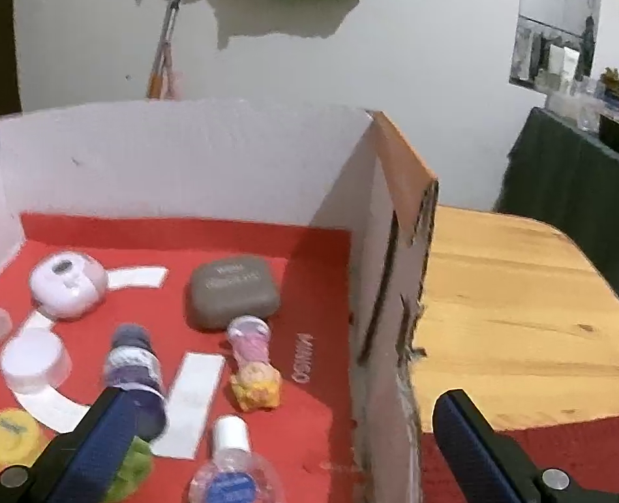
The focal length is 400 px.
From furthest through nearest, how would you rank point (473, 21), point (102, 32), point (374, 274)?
point (102, 32)
point (473, 21)
point (374, 274)

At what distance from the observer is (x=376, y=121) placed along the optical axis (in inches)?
8.64

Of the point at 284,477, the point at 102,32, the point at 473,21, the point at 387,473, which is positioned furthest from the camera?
the point at 102,32

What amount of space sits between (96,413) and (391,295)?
0.386 ft

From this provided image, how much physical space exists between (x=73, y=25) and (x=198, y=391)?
1.48 metres

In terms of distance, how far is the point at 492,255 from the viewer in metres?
0.33

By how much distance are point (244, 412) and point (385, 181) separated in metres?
0.13

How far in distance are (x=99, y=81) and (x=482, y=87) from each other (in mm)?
1268

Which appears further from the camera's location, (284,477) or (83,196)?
(83,196)

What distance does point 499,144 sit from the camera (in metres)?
1.18

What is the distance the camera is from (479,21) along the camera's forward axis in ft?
3.22

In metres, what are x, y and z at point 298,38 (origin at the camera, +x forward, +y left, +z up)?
(1.086, 0.024, 0.637)

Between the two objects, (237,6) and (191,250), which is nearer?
(191,250)

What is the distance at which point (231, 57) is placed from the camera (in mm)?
1131

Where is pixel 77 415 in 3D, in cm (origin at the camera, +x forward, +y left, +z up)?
(15.3, 10.7, -7.5)

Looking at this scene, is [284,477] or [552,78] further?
[552,78]

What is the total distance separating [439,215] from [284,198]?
19.4 cm

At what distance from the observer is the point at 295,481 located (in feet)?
0.45

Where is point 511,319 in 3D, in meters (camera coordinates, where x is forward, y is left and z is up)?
(0.253, -0.141, -0.044)

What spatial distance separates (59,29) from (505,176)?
164.1cm

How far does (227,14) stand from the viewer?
3.470 ft

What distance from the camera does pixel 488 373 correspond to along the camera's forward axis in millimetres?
208

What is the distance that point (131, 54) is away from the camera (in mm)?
1140
